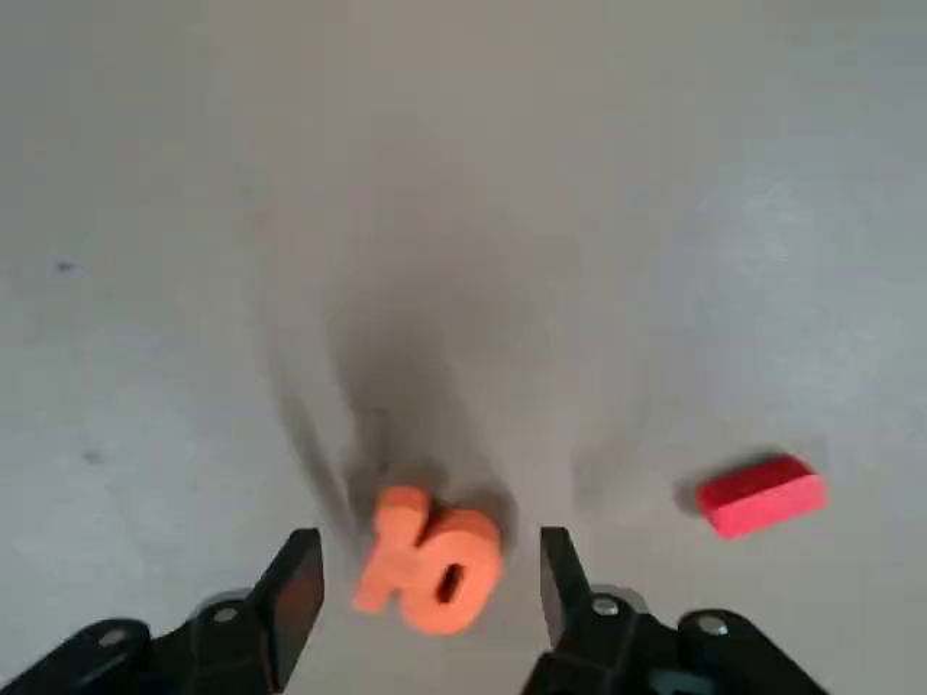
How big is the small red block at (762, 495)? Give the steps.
Real size: about 3.4 cm
Edges: (705, 516), (818, 475)
Apparent size = sqrt((818 - 705)^2 + (516 - 475)^2) = 120 px
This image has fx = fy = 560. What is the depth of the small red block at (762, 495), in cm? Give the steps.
Depth = focal length * real size / apparent size = 560 * 3.4 / 120 = 15.9 cm
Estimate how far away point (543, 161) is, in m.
0.147
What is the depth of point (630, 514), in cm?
17.2
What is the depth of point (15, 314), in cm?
15.4
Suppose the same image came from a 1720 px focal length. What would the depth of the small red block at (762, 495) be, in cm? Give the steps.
Depth = focal length * real size / apparent size = 1720 * 3.4 / 120 = 48.7 cm
